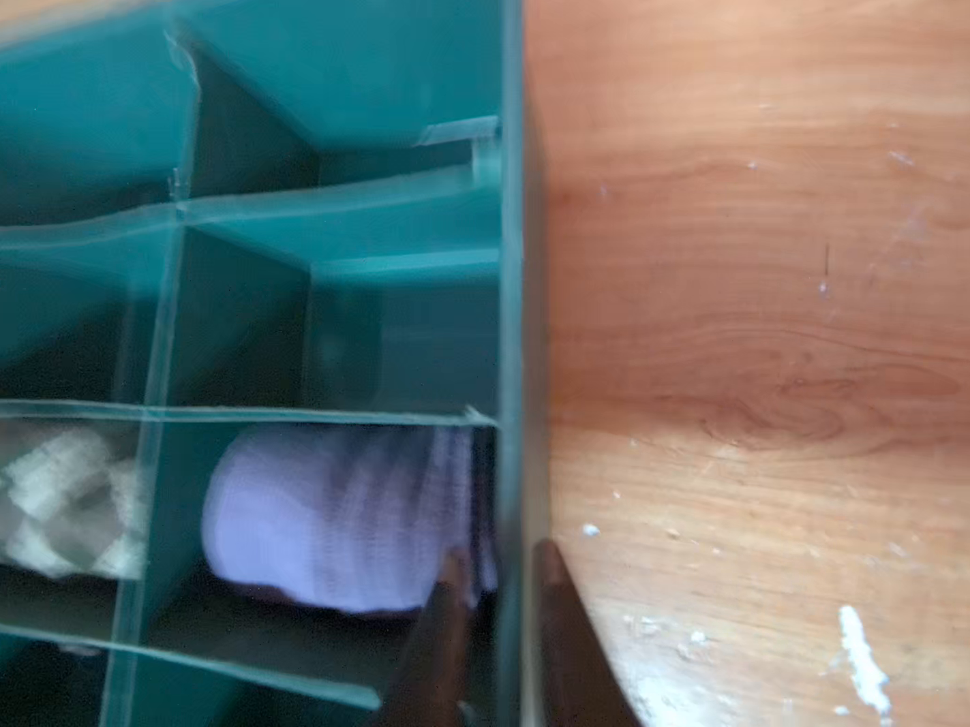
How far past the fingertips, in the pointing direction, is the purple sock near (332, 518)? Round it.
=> around 3 cm
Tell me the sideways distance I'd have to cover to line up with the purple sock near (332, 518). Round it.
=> 5 cm left
